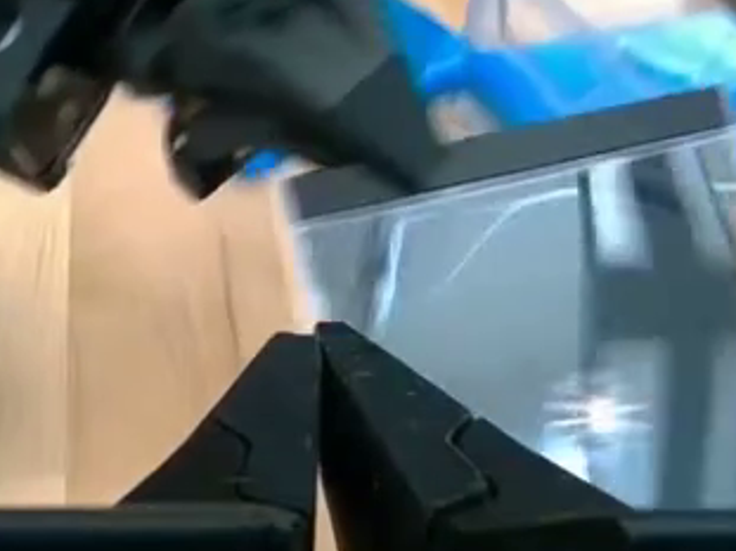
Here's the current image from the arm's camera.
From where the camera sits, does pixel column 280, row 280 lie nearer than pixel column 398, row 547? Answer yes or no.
no

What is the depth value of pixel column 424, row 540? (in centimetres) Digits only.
6.4

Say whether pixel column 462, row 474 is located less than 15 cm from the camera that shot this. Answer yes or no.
yes

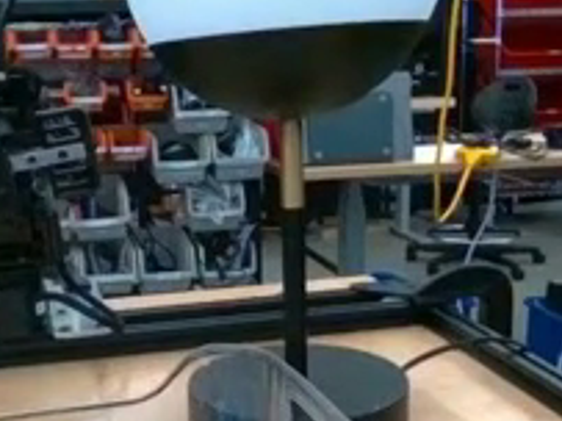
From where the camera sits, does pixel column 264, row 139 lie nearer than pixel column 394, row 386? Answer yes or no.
no

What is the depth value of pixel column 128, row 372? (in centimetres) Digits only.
70.4

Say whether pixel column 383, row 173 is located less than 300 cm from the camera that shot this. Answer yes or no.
yes

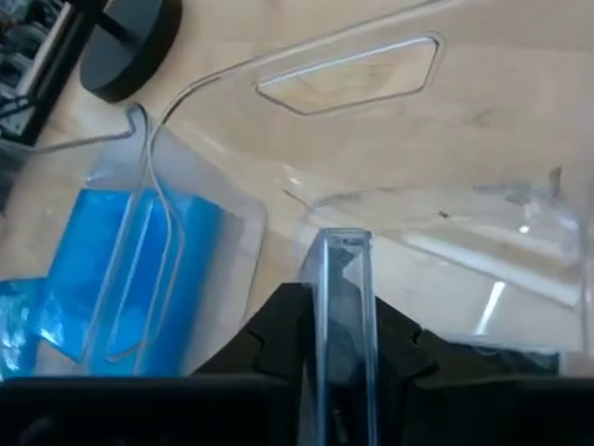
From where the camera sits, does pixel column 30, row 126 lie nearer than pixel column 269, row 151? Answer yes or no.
no

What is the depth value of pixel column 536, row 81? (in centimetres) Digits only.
19.2

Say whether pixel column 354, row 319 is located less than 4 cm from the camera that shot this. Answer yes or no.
no

